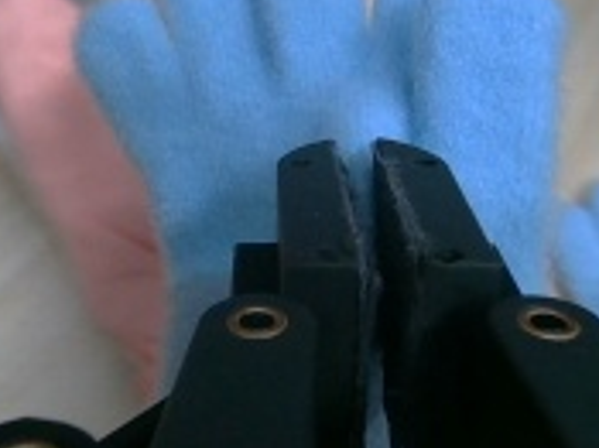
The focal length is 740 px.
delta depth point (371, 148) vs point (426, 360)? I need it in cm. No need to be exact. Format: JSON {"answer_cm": 3}
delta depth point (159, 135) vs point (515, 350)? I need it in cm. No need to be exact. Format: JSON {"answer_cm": 6}
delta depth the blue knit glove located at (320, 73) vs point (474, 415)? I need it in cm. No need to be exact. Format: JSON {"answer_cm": 5}
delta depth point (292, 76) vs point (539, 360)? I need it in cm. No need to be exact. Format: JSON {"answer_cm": 6}
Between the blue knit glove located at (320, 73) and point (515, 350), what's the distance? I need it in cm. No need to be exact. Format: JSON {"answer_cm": 7}
